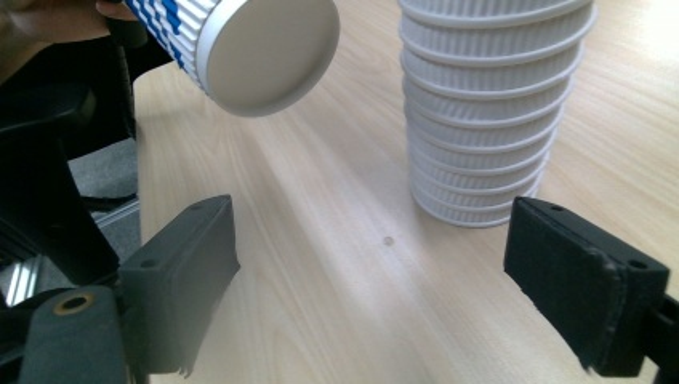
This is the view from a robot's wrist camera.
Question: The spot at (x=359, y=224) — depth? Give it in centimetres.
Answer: 22 centimetres

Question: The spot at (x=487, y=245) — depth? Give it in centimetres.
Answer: 20 centimetres

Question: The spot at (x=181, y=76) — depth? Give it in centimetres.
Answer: 43 centimetres

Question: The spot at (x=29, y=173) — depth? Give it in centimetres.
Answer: 35 centimetres

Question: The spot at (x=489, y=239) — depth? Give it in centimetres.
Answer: 20 centimetres

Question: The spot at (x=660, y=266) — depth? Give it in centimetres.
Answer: 6 centimetres

